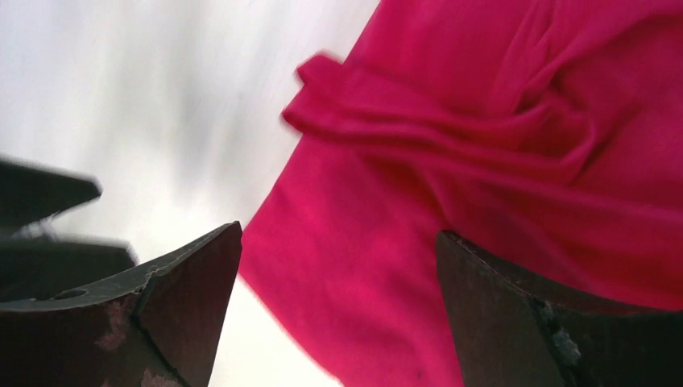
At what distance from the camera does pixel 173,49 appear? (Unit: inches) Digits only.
9.8
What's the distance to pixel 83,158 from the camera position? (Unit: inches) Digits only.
13.3
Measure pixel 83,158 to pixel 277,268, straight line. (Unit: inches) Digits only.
10.3
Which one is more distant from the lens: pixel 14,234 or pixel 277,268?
pixel 277,268
